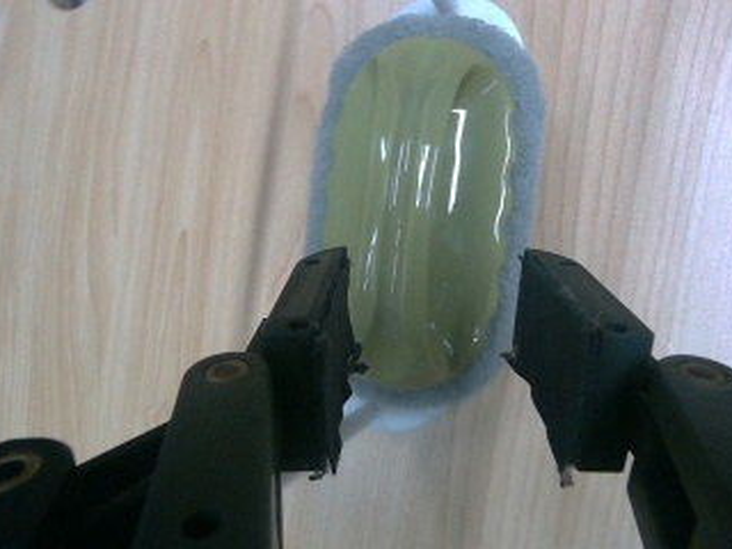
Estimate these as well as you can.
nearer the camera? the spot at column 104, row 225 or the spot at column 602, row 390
The nearer one is the spot at column 602, row 390.
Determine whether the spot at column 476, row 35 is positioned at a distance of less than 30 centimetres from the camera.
Yes.
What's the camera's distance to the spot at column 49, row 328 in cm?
The spot at column 49, row 328 sits about 30.1 centimetres away.
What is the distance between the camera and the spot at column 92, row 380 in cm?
Depth: 28.9 centimetres.
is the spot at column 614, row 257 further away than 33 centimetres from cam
No.
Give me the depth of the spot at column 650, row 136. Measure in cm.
Estimated at 17.6 centimetres.
